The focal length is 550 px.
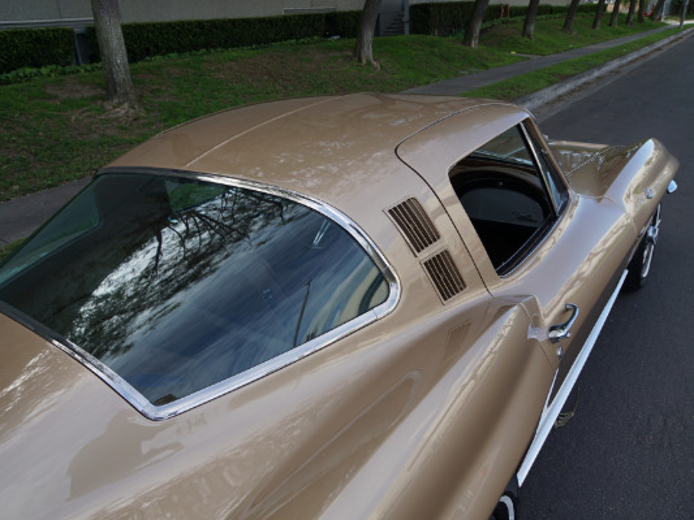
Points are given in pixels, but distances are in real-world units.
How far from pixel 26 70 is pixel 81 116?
2.70 meters

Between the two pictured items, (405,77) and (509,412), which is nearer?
(509,412)

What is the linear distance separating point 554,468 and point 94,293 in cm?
210

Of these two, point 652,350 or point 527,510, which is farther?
point 652,350

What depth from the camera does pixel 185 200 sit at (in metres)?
1.84

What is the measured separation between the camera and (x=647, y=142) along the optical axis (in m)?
3.96

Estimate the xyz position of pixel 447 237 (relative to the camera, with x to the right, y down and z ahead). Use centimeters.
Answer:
(35, -8, 194)

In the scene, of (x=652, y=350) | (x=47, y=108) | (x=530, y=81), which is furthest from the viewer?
(x=530, y=81)

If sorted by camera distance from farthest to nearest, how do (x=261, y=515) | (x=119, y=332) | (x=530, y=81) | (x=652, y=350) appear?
(x=530, y=81) → (x=652, y=350) → (x=119, y=332) → (x=261, y=515)

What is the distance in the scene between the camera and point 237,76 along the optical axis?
436 inches

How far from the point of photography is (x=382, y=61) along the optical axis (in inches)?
538

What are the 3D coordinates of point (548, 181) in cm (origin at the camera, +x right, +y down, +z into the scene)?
(102, -40, 279)

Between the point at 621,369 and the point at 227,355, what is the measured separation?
2.59m

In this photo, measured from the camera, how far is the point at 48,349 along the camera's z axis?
146 centimetres

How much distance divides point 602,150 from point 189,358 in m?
3.54

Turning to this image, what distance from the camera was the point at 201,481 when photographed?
1195 millimetres

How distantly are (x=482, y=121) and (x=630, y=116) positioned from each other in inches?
343

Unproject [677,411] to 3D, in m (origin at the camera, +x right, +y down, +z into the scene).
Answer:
(1.69, 0.78, 2.83)

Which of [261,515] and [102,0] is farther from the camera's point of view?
[102,0]

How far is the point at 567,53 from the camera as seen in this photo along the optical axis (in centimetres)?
1971

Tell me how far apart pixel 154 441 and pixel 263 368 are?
325 mm

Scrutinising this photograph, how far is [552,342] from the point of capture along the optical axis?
2061mm

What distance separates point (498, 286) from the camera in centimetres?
210
